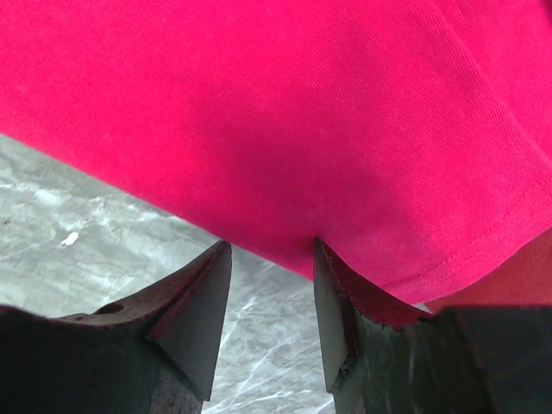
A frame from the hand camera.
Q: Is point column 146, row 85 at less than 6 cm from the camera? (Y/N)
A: N
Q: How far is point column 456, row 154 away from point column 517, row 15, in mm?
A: approximately 46 mm
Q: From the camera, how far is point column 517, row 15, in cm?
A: approximately 10.5 cm
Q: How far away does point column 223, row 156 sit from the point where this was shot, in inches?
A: approximately 4.8 in
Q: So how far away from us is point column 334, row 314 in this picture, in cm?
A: approximately 8.4 cm
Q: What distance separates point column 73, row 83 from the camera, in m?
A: approximately 0.103 m
